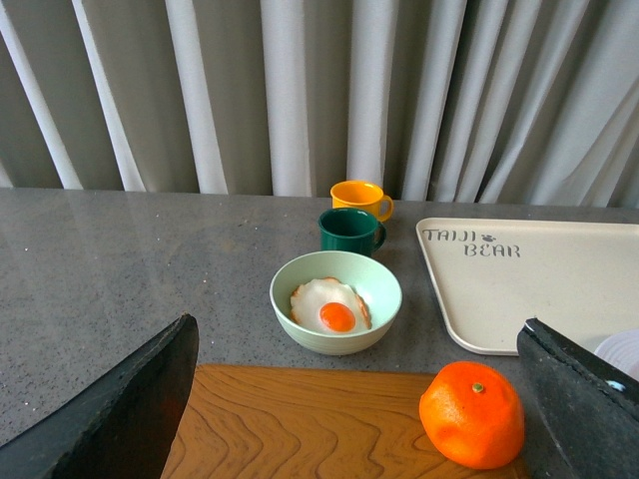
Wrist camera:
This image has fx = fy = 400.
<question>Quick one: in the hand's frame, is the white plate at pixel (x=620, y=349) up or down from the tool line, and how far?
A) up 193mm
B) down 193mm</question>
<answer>B</answer>
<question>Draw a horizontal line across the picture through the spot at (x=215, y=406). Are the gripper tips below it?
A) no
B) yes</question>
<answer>A</answer>
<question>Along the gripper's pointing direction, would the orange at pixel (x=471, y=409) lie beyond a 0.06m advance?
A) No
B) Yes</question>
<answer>B</answer>
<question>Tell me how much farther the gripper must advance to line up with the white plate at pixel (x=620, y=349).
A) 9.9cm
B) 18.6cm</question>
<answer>B</answer>
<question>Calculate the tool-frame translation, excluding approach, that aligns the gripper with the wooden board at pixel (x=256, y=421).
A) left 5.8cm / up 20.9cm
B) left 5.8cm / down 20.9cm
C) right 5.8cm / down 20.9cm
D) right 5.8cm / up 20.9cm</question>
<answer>B</answer>
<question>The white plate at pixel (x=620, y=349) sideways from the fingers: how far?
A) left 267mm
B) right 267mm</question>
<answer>B</answer>
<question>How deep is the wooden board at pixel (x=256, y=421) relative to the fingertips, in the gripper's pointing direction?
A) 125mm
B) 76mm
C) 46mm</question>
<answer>A</answer>
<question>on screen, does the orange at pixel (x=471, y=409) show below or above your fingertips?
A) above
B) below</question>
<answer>B</answer>
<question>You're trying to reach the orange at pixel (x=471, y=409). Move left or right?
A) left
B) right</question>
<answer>B</answer>
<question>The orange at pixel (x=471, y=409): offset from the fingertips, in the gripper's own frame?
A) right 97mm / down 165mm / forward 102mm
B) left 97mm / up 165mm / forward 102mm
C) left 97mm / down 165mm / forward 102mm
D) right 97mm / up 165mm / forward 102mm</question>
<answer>A</answer>
